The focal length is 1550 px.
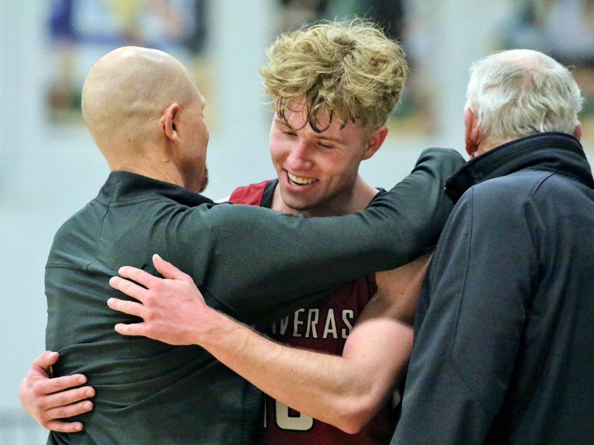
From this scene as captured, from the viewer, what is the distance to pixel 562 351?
15.3 ft

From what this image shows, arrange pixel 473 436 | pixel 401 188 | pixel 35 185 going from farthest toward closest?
pixel 35 185 → pixel 401 188 → pixel 473 436

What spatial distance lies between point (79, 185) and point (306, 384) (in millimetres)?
10680

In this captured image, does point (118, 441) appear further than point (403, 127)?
No

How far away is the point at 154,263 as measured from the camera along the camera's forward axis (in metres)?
4.83

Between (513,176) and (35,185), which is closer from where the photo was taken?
(513,176)

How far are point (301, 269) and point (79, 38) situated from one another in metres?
11.2

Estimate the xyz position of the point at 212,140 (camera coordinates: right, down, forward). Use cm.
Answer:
(-87, -84, 1593)

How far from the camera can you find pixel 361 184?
20.3 feet

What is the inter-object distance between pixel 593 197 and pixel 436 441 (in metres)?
1.02

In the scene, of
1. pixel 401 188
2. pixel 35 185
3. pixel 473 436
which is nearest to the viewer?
pixel 473 436

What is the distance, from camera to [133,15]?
51.3ft

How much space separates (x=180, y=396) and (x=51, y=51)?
435 inches

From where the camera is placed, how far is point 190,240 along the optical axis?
15.8 feet

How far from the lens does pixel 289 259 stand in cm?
477

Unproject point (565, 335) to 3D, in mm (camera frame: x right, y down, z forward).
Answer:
(806, 341, 4664)

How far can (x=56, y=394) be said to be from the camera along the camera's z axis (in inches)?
201

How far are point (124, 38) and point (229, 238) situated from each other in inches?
440

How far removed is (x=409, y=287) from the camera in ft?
18.0

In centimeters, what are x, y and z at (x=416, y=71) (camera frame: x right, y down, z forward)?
(129, -164, 1679)

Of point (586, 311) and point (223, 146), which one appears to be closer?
point (586, 311)

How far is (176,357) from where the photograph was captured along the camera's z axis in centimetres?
493

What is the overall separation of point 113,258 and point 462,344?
3.81 ft
